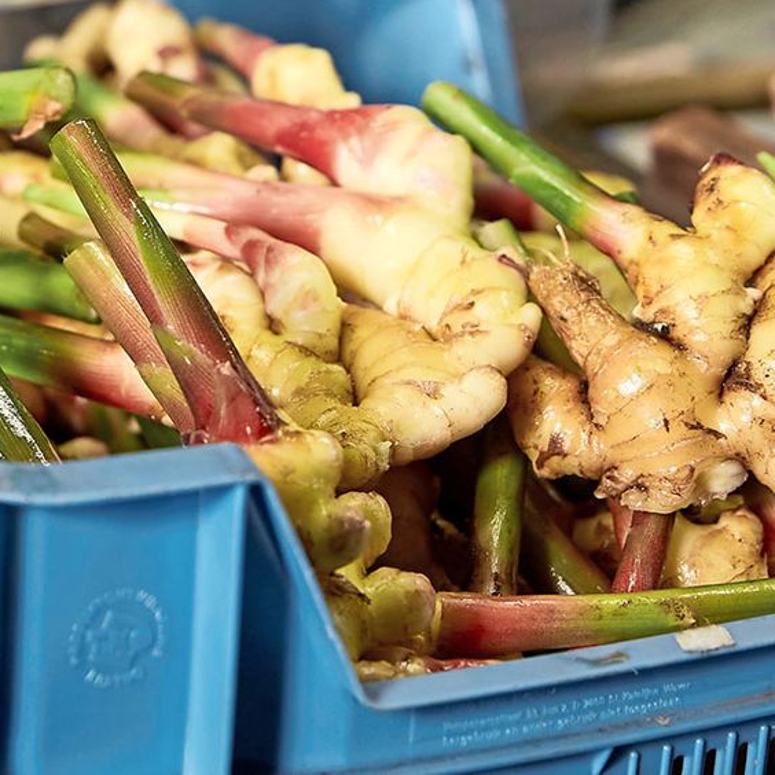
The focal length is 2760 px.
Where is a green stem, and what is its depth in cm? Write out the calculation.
Pixel: (165, 293)
Edge pixels: (68, 127), (253, 439)
Size in the image = √((253 - 68)² + (439 - 127)²) = 363 px
Actual size ≈ 9.7 cm
Depth = focal length · actual size / size in the image = 2760 · 9.7 / 363 = 73.8 cm
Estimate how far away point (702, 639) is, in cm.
73.4
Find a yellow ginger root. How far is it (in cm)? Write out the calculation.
Pixel: (363, 210)
Edge pixels: (138, 79), (540, 315)
Size in the image = √((540 - 138)² + (315 - 79)²) = 466 px
Actual size ≈ 14.4 cm
Depth = focal length · actual size / size in the image = 2760 · 14.4 / 466 = 85.3 cm
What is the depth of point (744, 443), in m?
0.777
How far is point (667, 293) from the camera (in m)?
0.794
